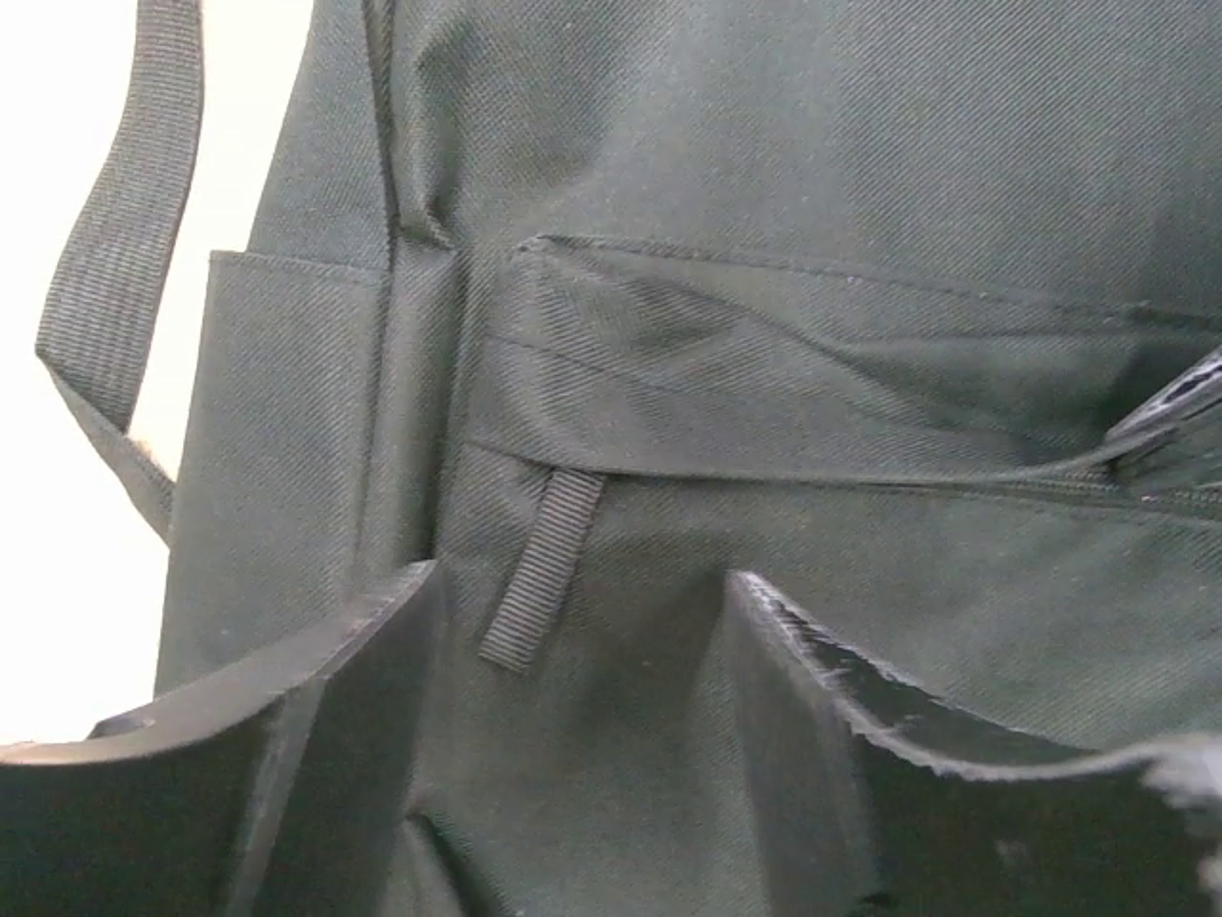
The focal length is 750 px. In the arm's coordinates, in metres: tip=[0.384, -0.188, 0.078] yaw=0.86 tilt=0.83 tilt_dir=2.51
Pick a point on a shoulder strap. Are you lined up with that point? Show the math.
Shoulder strap: at (134, 211)
Going straight down, the gripper lands at: (593, 572)
Gap right in the picture ≈ -0.125 m
Gap up in the picture ≈ 0.090 m
Picture right, in the arm's axes = (cos(yaw), sin(yaw)) = (cos(0.86), sin(0.86)) = (0.652, 0.758)
Picture up, in the arm's axes = (-sin(yaw), cos(yaw)) = (-0.758, 0.652)
Move = gap right × picture right + gap up × picture up = -0.125 × (0.652, 0.758) + 0.090 × (-0.758, 0.652) = (-0.150, -0.036) m
Target = tip + move = (0.384, -0.188) + (-0.150, -0.036) = (0.234, -0.224) m
Distance to move = √((-0.150)² + (-0.036)²) = 0.154 m
Lined up (within 0.02 m)? 0.154 ≥ 0.02, so no
